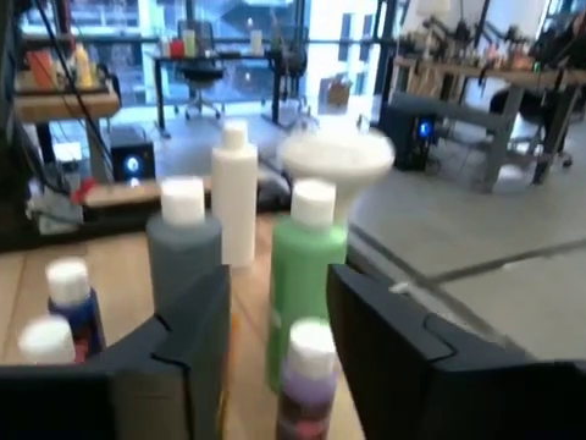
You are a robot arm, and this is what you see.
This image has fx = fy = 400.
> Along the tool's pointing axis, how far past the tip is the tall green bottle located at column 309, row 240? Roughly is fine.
about 13 centimeters
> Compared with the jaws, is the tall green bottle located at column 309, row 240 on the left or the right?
right
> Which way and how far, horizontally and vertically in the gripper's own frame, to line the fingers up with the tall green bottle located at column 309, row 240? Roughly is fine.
right by 3 centimeters / down by 4 centimeters
